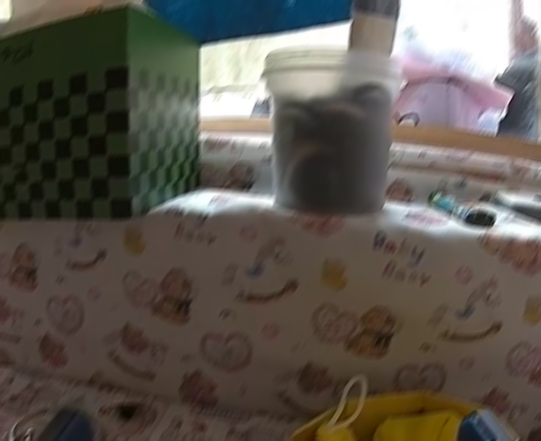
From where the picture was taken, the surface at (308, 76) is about 0.255 meters away.
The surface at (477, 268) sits 0.234 meters from the camera.
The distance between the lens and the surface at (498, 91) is 0.418 meters.
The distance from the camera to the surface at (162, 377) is 0.295 meters.
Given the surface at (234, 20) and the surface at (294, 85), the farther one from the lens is the surface at (234, 20).
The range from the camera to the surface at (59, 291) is 0.297 meters.
